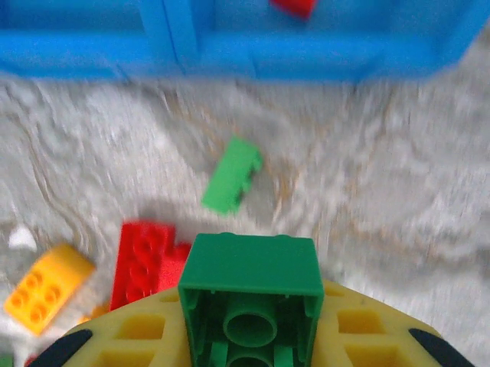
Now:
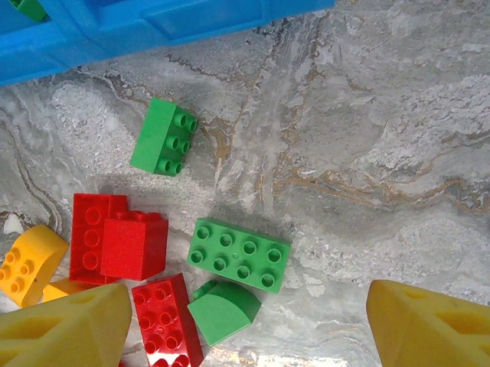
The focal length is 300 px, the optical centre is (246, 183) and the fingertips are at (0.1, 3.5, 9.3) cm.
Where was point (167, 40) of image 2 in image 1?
[255, 78]
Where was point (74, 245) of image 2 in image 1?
[117, 276]
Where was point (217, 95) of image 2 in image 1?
[284, 133]
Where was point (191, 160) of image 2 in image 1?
[249, 197]
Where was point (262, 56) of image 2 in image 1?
[336, 103]
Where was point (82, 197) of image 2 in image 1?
[131, 225]
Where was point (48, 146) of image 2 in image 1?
[77, 153]
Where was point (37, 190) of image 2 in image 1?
[58, 202]
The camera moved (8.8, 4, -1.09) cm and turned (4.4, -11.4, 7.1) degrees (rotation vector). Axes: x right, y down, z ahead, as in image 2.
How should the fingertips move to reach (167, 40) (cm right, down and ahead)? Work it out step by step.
Match in image 1: (255, 78)
Lens distortion: small
Corrected for the turn = (255, 78) rotated by (-4.4, 11.4, -7.1) degrees = (303, 97)
Disparity in x = 303 - 167 = 136 px
Pixels from centre = 303 - 246 = 57 px
Depth = (focal length · move right - pixels from centre · move ahead) / disparity = (300 · 8.8 - 57 · (-1.09)) / 136 = (2640 - (-62.13)) / 136 = 2702.13 / 136 = 19.9 cm
Right of the camera = (x - centre x) · depth / focal length = (167 - 246) · 19.9 / 300 = -5.2 cm
Down from the camera = (y - centre y) · depth / focal length = (40 - 183) · 19.9 / 300 = -9.5 cm
Offset = (right, down, depth) - fingertips = (-5.2, -9.5, 19.9) - (0.1, 3.5, 9.3) = (-5.3, -13.0, 10.6) cm
Would closing now pinch that exact spot? no
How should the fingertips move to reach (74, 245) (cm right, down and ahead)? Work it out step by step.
Match in image 1: (117, 276)
Lens distortion: small
Corrected for the turn = (117, 276) rotated by (-4.4, 11.4, -7.1) degrees = (193, 307)
Disparity in x = 193 - 74 = 119 px
Pixels from centre = 193 - 246 = -53 px
Depth = (focal length · move right - pixels from centre · move ahead) / disparity = (300 · 8.8 - (-53) · (-1.09)) / 119 = (2640 - 57.77) / 119 = 2582.23 / 119 = 21.7 cm
Right of the camera = (x - centre x) · depth / focal length = (74 - 246) · 21.7 / 300 = -12.4 cm
Down from the camera = (y - centre y) · depth / focal length = (245 - 183) · 21.7 / 300 = 4.5 cm
Offset = (right, down, depth) - fingertips = (-12.4, 4.5, 21.7) - (0.1, 3.5, 9.3) = (-12.5, 1.0, 12.4) cm
Would closing now pinch that exact spot? no
